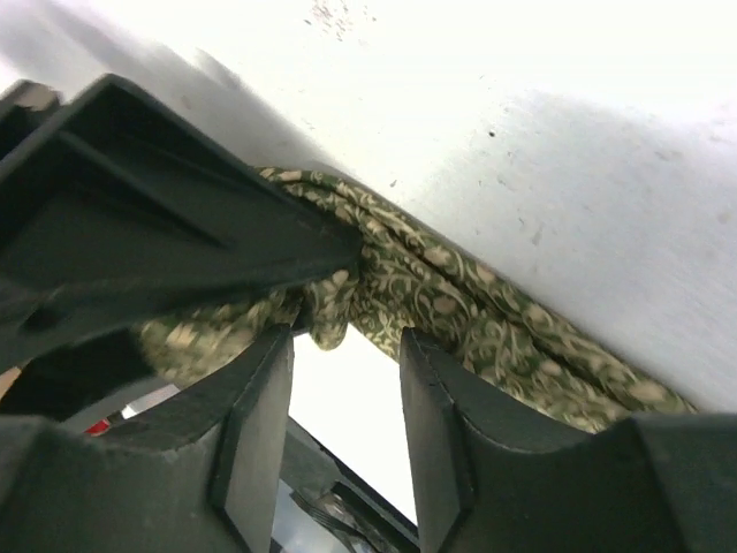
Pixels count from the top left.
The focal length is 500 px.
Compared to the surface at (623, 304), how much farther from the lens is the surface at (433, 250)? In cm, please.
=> 2.1
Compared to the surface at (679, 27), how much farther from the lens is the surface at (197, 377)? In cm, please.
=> 6.9
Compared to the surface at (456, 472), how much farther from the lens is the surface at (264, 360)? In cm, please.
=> 3.8
